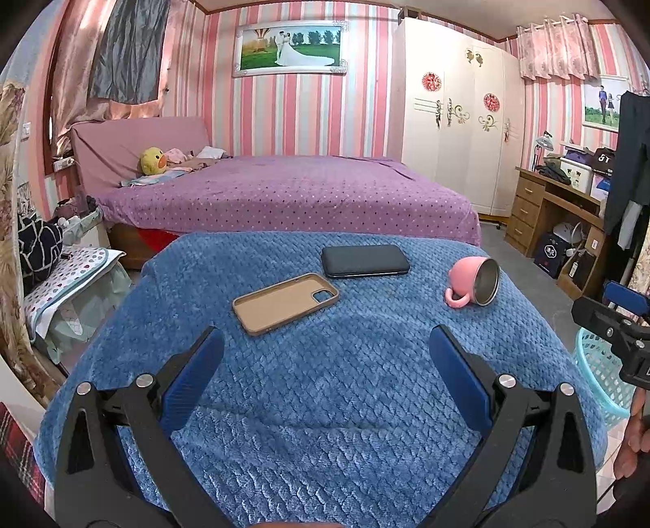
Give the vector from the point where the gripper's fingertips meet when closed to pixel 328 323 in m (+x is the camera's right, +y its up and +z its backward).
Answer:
(0.006, -0.052, -0.200)

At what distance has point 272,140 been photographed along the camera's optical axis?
8.879 feet

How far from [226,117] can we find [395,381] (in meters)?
3.201

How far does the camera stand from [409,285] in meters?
0.408

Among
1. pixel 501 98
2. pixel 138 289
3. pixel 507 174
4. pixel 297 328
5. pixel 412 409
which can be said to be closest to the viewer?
pixel 412 409

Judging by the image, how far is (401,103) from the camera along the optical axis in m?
2.129

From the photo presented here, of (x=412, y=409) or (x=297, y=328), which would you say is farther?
(x=297, y=328)

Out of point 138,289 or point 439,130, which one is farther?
point 439,130

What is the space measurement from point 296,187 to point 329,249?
0.723 m

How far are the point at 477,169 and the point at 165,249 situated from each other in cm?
283.2

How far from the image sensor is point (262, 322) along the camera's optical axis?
319 millimetres

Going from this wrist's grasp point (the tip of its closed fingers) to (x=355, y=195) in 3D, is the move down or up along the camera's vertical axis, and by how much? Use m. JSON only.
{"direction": "up", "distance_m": 0.307}

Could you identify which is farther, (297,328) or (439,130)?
(439,130)

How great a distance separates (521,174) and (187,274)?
8.507 feet

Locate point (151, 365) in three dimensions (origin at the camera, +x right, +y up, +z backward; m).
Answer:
(-0.209, -0.129, -0.229)

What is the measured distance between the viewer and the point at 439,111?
6.523 feet

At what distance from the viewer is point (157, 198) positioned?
104.7 centimetres

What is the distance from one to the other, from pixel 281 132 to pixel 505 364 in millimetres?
3005

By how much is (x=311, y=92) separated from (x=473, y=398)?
3086 millimetres

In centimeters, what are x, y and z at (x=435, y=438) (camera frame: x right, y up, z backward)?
(10.5, -17.1, -17.6)

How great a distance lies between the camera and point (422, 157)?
7.291 ft

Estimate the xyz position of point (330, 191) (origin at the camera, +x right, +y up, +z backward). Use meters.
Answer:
(0.025, 0.293, -1.079)

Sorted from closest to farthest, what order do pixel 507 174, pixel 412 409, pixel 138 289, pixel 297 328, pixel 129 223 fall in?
pixel 412 409
pixel 297 328
pixel 138 289
pixel 129 223
pixel 507 174

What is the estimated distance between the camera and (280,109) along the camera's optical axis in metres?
2.525

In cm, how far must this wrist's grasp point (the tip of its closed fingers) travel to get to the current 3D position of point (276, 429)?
14.4

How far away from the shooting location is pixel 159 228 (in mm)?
1068

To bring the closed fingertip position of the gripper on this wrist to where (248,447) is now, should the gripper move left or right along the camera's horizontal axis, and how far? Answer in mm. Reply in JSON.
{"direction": "left", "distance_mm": 66}
